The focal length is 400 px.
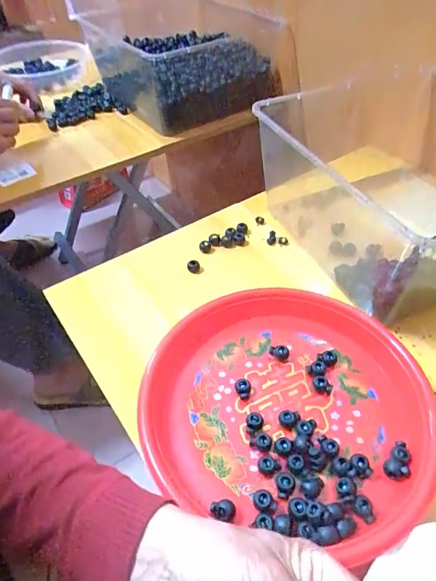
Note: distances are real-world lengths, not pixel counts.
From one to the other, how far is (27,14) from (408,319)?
5.297ft

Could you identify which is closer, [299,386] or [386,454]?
[386,454]

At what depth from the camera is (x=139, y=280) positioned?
517 mm

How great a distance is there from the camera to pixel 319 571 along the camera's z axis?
0.219m

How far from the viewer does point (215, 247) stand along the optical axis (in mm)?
531

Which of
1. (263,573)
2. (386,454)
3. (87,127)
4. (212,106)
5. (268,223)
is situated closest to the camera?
(263,573)

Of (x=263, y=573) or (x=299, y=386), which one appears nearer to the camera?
(x=263, y=573)

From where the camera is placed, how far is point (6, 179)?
2.181 ft

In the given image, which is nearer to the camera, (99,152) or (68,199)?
(99,152)

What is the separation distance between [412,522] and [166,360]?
0.236 m

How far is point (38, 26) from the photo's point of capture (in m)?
1.368

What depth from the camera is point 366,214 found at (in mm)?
521

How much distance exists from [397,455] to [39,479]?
276mm

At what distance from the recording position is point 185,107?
0.795 m

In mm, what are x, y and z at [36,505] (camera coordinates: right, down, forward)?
(-120, 141, 266)

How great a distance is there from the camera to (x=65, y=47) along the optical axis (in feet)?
3.292

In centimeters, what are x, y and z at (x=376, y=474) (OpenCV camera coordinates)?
(13.0, 15.1, 33.2)

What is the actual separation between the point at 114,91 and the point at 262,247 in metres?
0.543

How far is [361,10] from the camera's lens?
77.6cm

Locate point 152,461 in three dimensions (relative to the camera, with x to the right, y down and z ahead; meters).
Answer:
(-0.054, 0.140, 0.333)

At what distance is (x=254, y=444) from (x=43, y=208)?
1294mm

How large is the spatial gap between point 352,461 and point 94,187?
1158mm

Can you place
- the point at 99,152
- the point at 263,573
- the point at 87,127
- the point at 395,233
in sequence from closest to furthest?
the point at 263,573 < the point at 395,233 < the point at 99,152 < the point at 87,127
